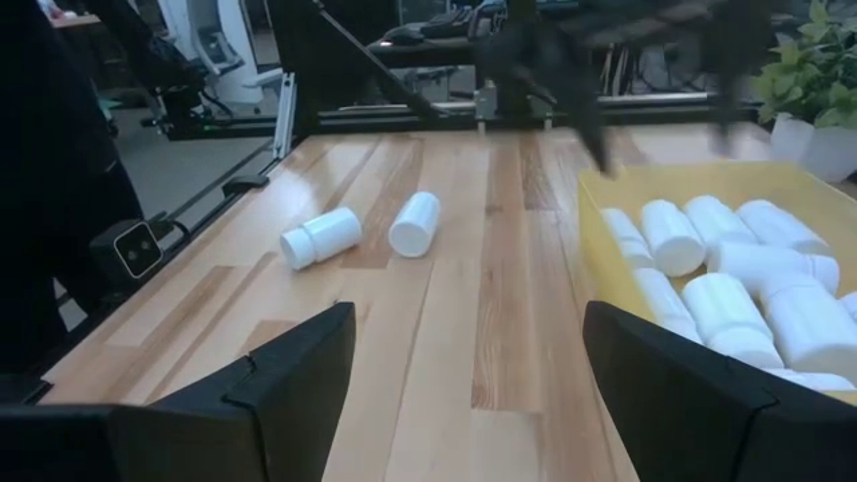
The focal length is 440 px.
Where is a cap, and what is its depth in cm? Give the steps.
Location: (296, 241)
Opposite edges: (292, 231), (304, 265)
Size in the image = √((304 − 292)² + (265 − 231)²) = 36 px
True size ≈ 3.3 cm
Depth = focal length × true size ÷ size in the image = 440 × 3.3 ÷ 36 = 40.3 cm
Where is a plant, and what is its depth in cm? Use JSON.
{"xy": [805, 85], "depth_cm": 44.2}
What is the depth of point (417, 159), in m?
0.630
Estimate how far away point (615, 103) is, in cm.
73.4
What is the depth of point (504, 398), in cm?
27.4
